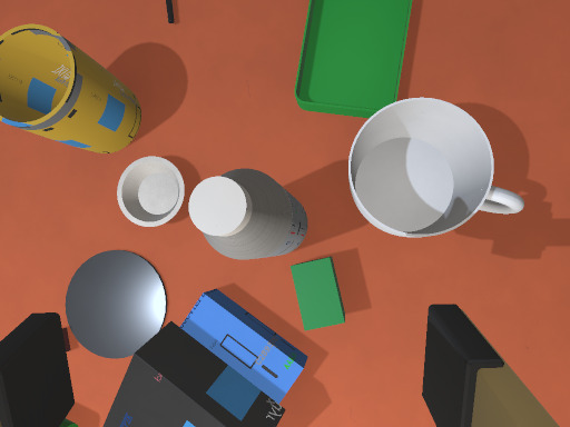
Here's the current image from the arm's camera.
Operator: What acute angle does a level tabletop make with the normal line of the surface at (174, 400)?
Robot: Approximately 61°.
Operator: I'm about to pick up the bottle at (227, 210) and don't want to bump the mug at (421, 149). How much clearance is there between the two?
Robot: Approximately 4.1cm.
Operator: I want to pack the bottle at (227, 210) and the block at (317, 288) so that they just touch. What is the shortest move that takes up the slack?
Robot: Approximately 1.2cm.
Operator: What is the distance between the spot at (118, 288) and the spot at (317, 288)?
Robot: Approximately 19.3cm.
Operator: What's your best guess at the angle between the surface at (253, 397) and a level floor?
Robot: Approximately 61°.
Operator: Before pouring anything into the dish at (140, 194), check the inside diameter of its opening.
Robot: Approximately 5.5cm.
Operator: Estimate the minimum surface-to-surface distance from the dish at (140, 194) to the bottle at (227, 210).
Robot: Approximately 5.4cm.
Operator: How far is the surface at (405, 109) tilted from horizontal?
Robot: Approximately 89°.
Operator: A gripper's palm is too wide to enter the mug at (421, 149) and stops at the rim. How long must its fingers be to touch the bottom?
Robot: Approximately 8.8cm.
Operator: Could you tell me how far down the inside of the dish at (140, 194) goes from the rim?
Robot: Approximately 1.6cm.
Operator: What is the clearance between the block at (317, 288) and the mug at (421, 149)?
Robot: Approximately 4.2cm.
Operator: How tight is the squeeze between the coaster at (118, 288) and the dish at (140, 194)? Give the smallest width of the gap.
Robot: Approximately 3.3cm.
